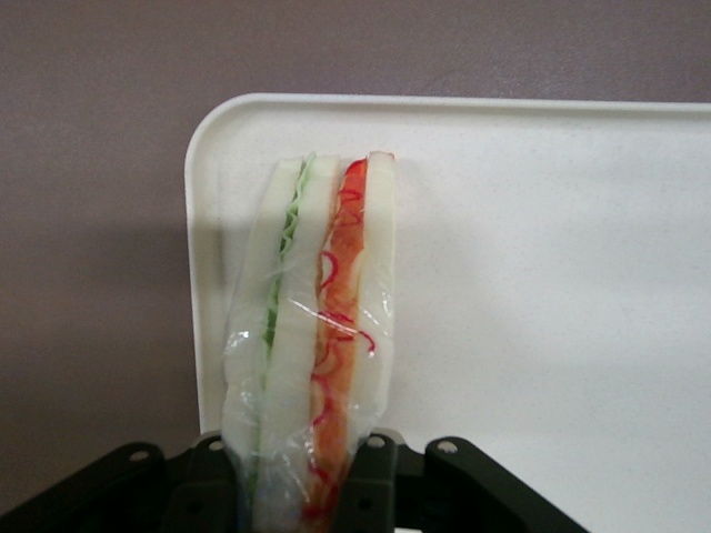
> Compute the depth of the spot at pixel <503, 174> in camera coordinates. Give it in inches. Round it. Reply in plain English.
The camera is 8 inches from the spot at pixel <503, 174>.
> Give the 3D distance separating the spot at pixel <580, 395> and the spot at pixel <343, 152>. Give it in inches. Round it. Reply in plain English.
Roughly 7 inches in a straight line.
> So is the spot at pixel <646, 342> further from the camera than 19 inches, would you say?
no
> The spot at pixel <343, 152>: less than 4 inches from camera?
no
